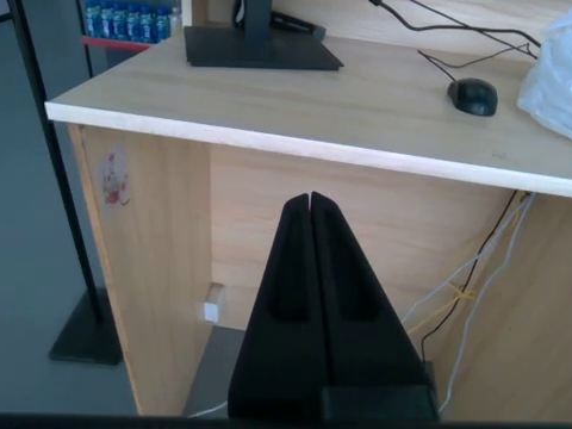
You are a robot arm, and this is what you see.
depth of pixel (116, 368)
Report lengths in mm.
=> Around 1071mm.
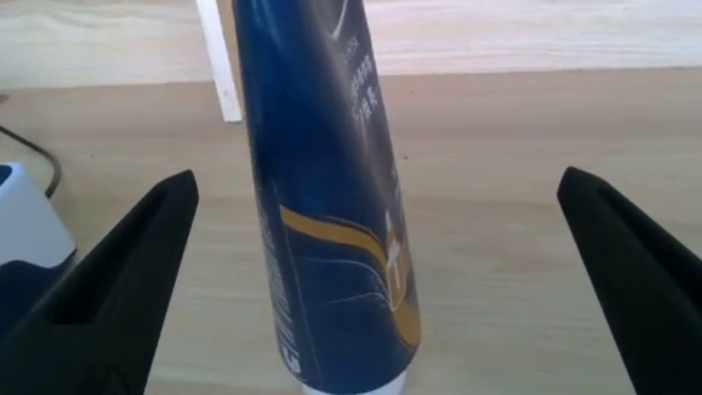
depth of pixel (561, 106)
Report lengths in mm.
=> Around 357mm.
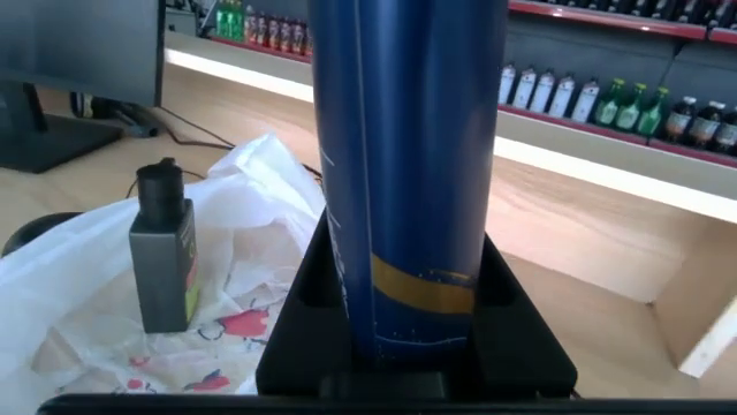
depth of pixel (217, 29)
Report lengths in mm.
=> Around 1734mm.
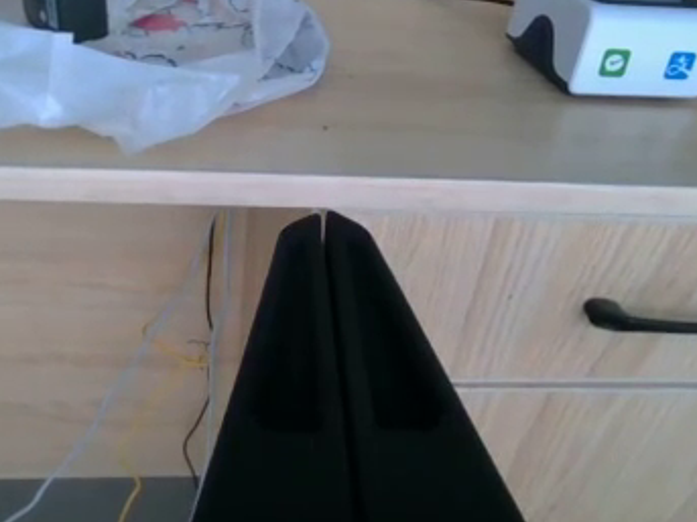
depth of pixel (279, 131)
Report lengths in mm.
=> Around 349mm.
